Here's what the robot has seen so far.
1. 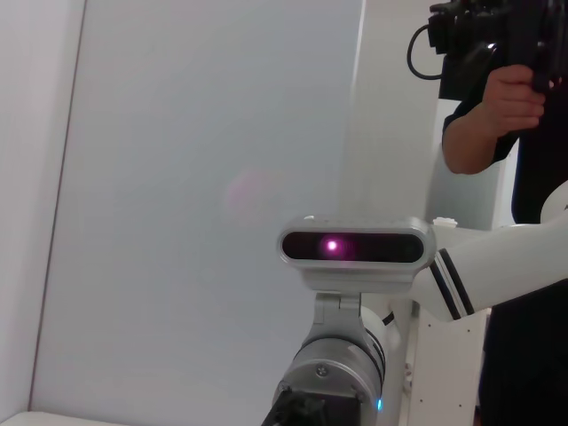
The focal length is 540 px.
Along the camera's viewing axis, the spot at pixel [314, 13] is 75 centimeters out.
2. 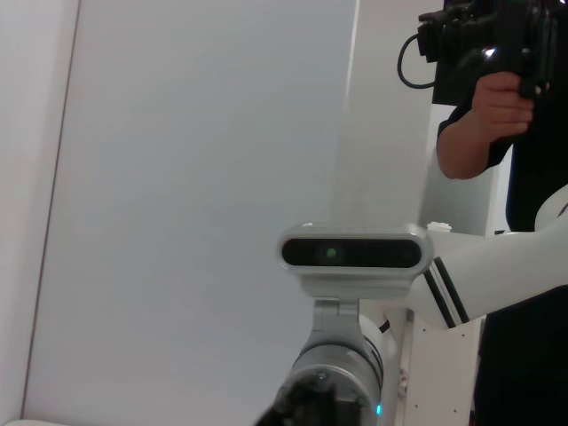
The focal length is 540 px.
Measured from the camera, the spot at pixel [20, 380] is 75 centimeters away.
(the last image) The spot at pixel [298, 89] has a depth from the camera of 75 centimeters.
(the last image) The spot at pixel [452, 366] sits 184 centimeters from the camera.
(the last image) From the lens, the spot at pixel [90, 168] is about 78 centimeters away.
